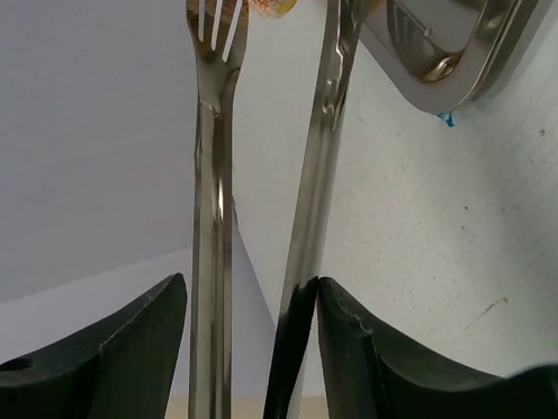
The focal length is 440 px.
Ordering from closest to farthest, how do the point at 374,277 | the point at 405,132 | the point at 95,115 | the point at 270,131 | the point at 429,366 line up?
the point at 429,366, the point at 405,132, the point at 374,277, the point at 270,131, the point at 95,115

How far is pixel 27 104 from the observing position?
63.8 centimetres

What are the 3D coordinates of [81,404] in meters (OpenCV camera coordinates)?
(-0.031, 0.030, 0.066)

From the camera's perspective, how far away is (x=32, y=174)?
29.02 inches

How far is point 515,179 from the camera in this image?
0.16 m

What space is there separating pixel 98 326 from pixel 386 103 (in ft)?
0.60

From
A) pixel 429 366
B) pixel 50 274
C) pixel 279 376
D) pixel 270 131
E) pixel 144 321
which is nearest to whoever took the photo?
pixel 429 366

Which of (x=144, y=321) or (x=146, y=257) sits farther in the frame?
(x=146, y=257)

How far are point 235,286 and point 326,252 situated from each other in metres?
0.68

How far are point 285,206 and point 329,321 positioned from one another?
396mm

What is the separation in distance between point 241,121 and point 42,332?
72.6 centimetres

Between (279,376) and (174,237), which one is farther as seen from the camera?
(174,237)

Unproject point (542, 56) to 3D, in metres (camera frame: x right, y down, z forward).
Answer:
(0.078, -0.045, 0.133)

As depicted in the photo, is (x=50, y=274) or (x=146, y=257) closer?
(x=50, y=274)

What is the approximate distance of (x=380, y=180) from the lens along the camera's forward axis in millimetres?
261

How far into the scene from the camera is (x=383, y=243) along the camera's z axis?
28.1cm

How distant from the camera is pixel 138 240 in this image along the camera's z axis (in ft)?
3.31

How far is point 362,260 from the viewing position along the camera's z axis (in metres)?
0.33

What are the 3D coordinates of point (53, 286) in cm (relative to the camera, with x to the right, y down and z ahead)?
(-52.9, 18.0, 100.5)

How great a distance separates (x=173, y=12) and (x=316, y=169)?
0.56 meters

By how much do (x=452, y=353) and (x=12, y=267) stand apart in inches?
36.54

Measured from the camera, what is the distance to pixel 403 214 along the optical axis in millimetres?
244

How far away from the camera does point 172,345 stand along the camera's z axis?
0.420 feet
